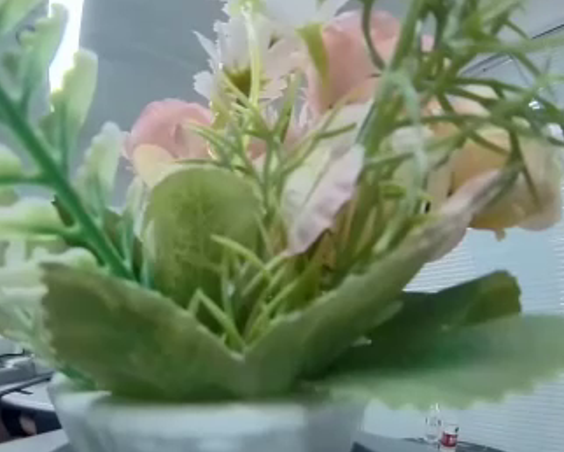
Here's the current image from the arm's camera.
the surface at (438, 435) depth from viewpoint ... 829 mm
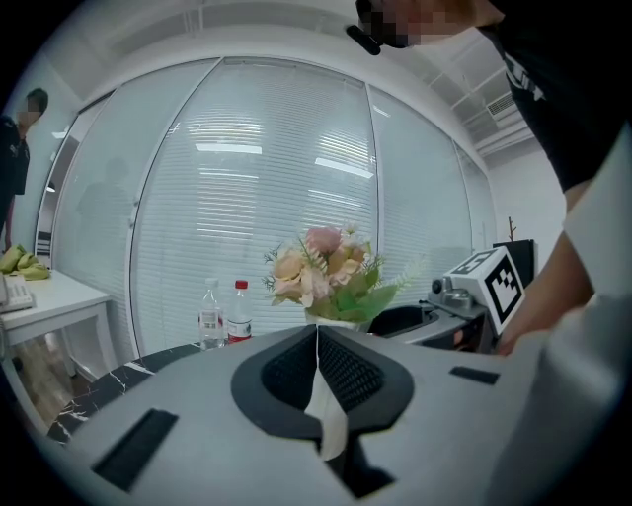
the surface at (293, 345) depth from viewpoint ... 77 mm
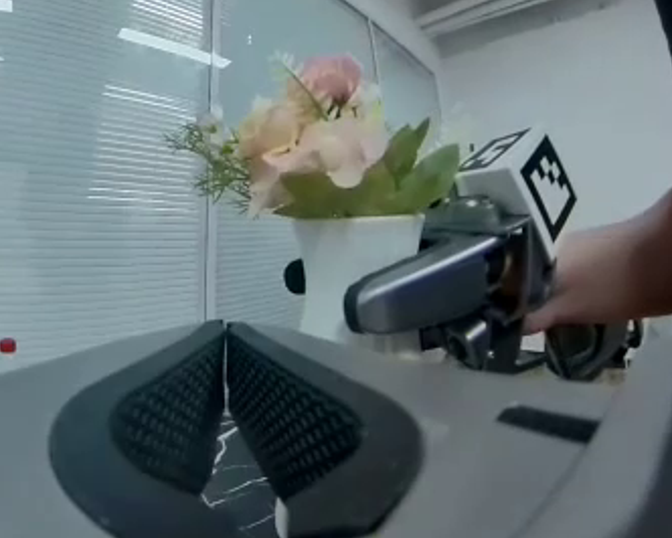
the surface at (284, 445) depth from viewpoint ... 91 mm
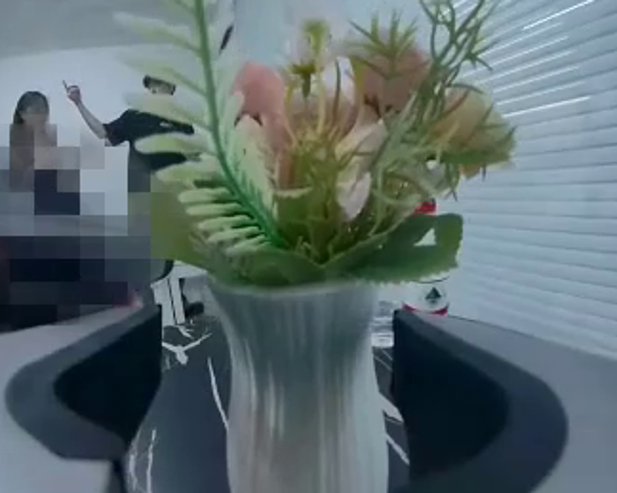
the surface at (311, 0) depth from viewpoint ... 759 mm
